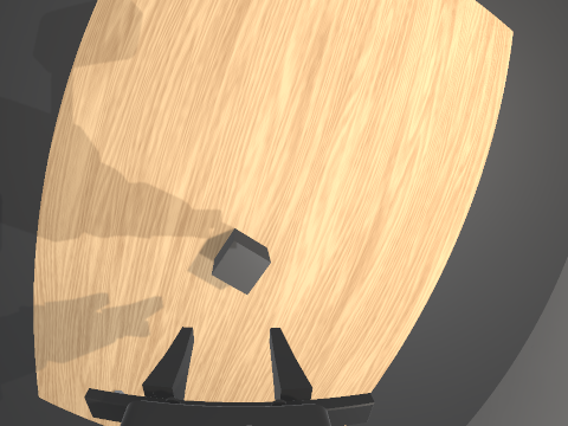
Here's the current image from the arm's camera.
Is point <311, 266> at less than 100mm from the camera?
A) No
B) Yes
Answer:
A
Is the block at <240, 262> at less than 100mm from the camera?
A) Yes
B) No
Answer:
B
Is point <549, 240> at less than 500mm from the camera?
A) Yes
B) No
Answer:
A
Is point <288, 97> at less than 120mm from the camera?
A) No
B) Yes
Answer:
A
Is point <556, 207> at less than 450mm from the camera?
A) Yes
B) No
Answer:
A
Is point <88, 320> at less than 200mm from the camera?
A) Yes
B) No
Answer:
B
